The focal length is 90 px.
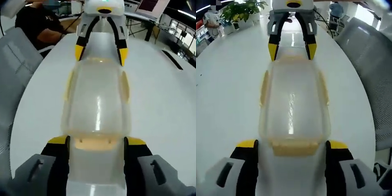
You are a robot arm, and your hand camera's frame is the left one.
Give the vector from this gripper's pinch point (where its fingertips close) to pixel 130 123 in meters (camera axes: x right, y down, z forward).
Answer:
(0.047, -0.016, 0.005)

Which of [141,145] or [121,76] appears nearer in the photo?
[141,145]

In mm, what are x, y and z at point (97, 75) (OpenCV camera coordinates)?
(-1, -49, 183)

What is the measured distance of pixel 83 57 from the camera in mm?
221

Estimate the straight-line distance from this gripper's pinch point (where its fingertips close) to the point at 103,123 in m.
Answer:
0.018

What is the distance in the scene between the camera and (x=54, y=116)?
0.134m

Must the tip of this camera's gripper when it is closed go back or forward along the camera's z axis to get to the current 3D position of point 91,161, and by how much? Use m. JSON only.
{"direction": "back", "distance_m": 0.027}

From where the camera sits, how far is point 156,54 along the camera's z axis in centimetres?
28.5

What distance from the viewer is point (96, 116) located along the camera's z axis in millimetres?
135

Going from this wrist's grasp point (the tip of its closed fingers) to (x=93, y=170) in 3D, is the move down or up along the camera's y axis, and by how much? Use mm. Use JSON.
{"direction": "down", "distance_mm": 49}

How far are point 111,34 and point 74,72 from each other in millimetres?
332

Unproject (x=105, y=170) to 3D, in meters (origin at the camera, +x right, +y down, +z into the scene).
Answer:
(0.012, 0.106, 0.094)

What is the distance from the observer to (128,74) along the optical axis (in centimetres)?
19.1

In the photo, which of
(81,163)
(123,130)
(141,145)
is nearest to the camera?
(141,145)

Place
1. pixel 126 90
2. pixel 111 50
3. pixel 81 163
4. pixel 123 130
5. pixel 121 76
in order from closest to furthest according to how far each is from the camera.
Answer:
pixel 81 163 < pixel 123 130 < pixel 126 90 < pixel 121 76 < pixel 111 50

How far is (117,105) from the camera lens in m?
0.146

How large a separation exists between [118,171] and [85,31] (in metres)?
0.273

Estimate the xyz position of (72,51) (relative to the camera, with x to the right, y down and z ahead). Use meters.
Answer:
(-0.082, -0.149, 0.240)

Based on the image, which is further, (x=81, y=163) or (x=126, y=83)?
(x=126, y=83)

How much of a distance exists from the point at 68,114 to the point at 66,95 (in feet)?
0.121

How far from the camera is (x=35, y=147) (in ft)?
0.331

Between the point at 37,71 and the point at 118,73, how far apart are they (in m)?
0.219

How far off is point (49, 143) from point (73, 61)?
0.202 meters

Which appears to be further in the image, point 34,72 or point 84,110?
point 34,72

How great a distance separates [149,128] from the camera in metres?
0.128

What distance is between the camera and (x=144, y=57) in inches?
9.65

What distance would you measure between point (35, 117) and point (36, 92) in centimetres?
6.0
